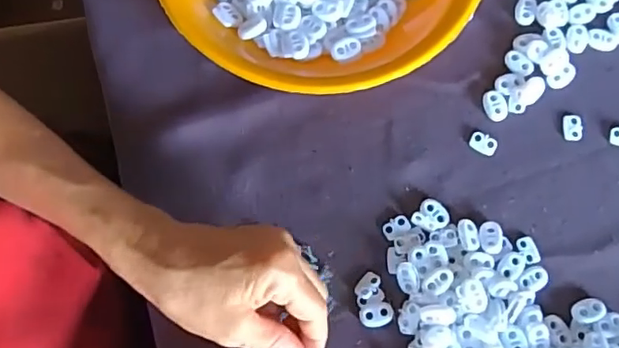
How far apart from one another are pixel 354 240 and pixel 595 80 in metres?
0.219

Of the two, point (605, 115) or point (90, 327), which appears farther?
point (605, 115)

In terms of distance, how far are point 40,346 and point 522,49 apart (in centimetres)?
38.2

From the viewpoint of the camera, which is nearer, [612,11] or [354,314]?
[354,314]

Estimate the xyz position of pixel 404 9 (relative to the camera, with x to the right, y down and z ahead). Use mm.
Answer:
(71, -122, 418)

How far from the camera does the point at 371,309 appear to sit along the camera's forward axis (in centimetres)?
37.4

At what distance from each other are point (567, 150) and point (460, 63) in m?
0.100

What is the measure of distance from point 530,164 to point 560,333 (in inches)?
4.63

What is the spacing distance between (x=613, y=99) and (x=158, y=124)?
33.6cm

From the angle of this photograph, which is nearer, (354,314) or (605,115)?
(354,314)

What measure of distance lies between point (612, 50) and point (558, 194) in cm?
12.3

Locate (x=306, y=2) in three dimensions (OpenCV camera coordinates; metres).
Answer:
(-0.002, -0.125, 0.409)

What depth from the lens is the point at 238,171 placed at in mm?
401

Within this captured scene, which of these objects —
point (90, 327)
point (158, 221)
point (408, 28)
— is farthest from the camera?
point (408, 28)

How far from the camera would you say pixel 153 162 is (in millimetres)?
395

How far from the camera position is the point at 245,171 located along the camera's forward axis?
40.1 cm

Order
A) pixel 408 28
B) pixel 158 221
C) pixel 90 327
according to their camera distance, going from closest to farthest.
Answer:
1. pixel 158 221
2. pixel 90 327
3. pixel 408 28

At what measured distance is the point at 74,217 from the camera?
0.988 feet

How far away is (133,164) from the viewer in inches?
15.47

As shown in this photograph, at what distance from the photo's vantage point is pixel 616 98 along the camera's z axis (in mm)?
416

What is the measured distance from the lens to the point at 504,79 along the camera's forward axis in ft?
1.360

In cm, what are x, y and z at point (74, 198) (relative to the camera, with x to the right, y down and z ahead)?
(-12.7, 1.3, 30.2)

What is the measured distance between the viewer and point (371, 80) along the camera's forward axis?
0.378 metres
